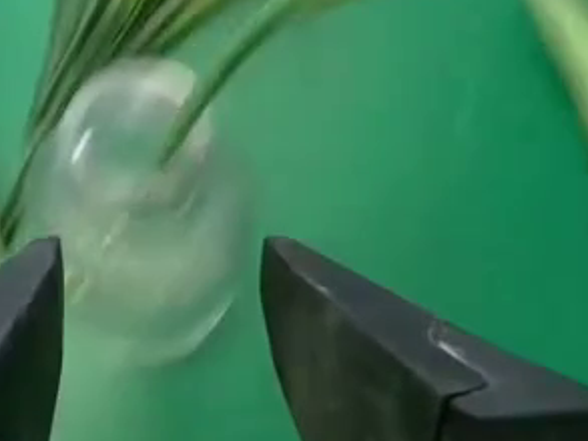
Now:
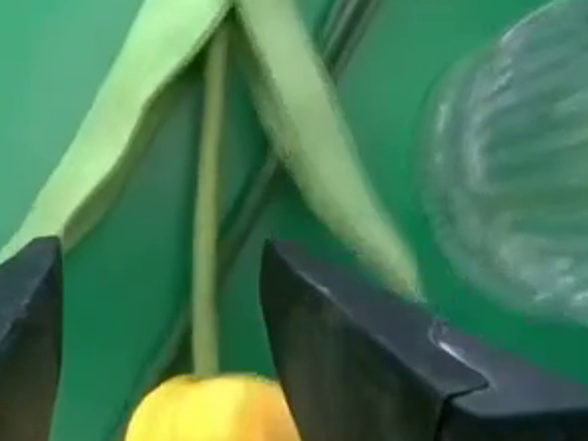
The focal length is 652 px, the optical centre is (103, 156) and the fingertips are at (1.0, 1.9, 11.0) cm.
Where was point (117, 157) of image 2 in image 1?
out of view
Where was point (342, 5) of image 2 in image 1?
[16, 189]
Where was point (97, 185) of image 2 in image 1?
out of view
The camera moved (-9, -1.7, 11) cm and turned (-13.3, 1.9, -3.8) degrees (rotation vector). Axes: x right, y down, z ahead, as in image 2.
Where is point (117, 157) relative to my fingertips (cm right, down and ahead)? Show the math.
Match in image 1: out of view, so can't triangulate
Depth ≈ 13.4 cm
Right of the camera = (x - centre x) * depth / focal length = (117 - 103) * 13.4 / 652 = 0.3 cm
Down from the camera = (y - centre y) * depth / focal length = (157 - 156) * 13.4 / 652 = 0.0 cm
From the fingertips = (right, down, depth) - fingertips = (0.3, 0.0, 13.4) - (1.0, 1.9, 11.0) = (-0.7, -1.9, 2.4) cm
Between the fingers? no
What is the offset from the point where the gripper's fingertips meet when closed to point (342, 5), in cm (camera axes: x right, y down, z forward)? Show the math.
Match in image 1: (16, 189)
Lens distortion: small
Without the rotation = (16, 189) rotated by (13.3, -1.9, 3.8) degrees = (-5, 29)
Parallax in x = -5 - 342 = -347 px
Pixels from centre = -5 - 103 = -108 px
Depth = (focal length * move right - pixels from centre * move ahead) / parallax = (652 * (-9) - (-108) * 11) / (-347) = (-5868 - (-1188)) / (-347) = -4680 / (-347) = 13.5 cm
Right of the camera = (x - centre x) * depth / focal length = (342 - 103) * 13.5 / 652 = 4.9 cm
Down from the camera = (y - centre y) * depth / focal length = (5 - 156) * 13.5 / 652 = -3.1 cm
From the fingertips = (right, down, depth) - fingertips = (4.9, -3.1, 13.5) - (1.0, 1.9, 11.0) = (3.9, -5.0, 2.5) cm
Between the fingers? no
